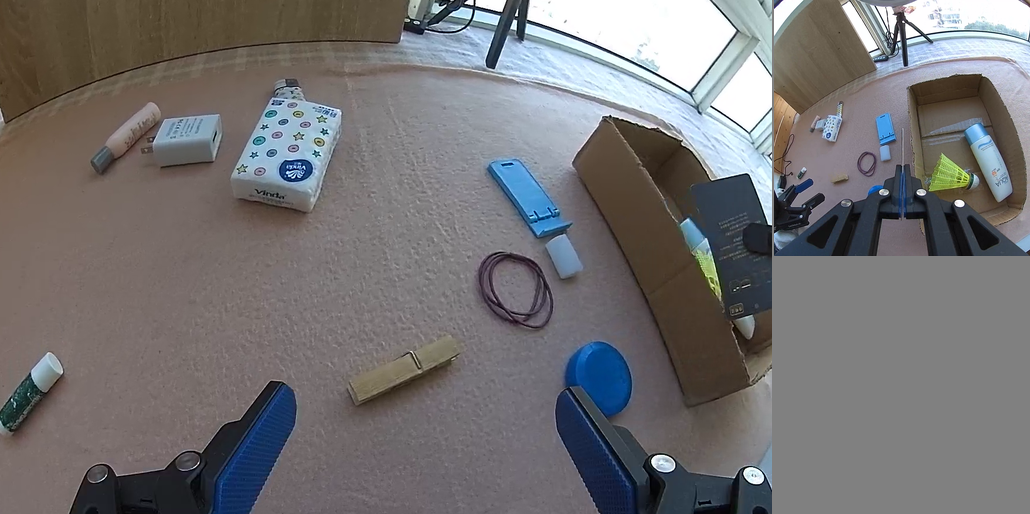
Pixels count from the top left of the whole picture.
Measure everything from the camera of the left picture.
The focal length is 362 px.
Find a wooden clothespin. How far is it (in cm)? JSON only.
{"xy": [404, 369], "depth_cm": 17.5}
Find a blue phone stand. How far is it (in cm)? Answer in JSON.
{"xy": [527, 196], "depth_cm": 27.2}
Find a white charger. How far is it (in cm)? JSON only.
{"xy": [187, 141], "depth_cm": 19.2}
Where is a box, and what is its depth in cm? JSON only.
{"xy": [635, 214], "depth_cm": 25.6}
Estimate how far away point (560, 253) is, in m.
0.245
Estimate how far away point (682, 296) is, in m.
0.223
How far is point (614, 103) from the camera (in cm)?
45.3
